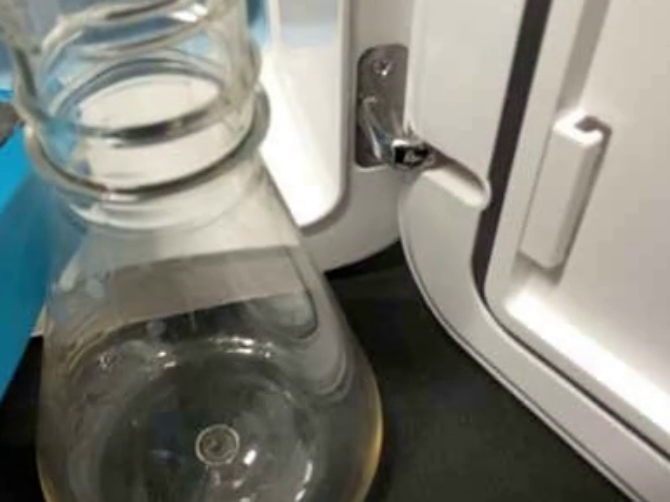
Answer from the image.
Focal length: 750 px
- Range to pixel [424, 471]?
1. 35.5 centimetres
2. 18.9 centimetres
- 2
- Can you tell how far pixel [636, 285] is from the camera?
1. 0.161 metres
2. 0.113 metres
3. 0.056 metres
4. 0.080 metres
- 1
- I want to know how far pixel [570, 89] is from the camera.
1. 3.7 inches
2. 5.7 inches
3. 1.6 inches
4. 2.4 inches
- 2
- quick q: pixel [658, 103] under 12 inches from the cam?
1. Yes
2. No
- 1
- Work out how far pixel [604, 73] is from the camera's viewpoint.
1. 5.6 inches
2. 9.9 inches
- 1
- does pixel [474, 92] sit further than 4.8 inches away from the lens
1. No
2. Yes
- 2
